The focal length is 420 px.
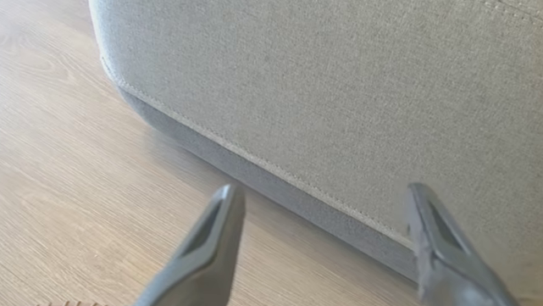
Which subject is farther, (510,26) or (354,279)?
(354,279)

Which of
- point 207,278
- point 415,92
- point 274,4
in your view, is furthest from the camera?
point 274,4

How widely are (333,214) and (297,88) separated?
5.66 inches

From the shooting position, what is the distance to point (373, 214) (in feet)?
1.25

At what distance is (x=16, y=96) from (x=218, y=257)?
2.235ft

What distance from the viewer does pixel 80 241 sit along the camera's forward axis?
1.605 feet

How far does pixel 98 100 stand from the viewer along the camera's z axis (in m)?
0.68

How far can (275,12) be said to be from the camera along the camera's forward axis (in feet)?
1.10

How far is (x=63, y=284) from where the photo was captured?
1.476 ft

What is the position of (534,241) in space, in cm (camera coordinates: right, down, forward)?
(20.6, 7.0, 30.1)

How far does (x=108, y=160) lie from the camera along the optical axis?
583 millimetres

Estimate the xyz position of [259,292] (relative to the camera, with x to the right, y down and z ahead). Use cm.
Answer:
(-1.2, 15.0, 46.0)

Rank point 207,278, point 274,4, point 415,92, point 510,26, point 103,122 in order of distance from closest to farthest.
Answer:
point 207,278, point 510,26, point 415,92, point 274,4, point 103,122

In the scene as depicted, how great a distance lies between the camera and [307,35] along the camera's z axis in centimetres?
32.8

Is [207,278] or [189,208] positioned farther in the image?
[189,208]

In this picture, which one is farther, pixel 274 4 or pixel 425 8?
pixel 274 4

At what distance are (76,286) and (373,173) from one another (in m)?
0.32

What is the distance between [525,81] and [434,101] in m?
0.06

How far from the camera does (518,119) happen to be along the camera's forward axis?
0.864 ft

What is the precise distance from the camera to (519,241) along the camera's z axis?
12.10 inches

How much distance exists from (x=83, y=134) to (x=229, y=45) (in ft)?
1.09

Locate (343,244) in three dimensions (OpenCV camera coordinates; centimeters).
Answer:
(8.9, 11.4, 51.4)

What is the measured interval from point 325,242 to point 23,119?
1.468 ft
